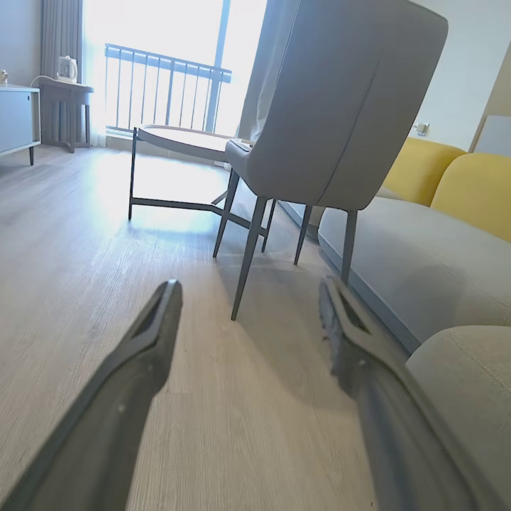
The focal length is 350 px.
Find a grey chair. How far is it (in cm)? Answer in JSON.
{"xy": [331, 93], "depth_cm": 87.1}
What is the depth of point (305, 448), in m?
0.736
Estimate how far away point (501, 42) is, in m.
2.073
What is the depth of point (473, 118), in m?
2.220
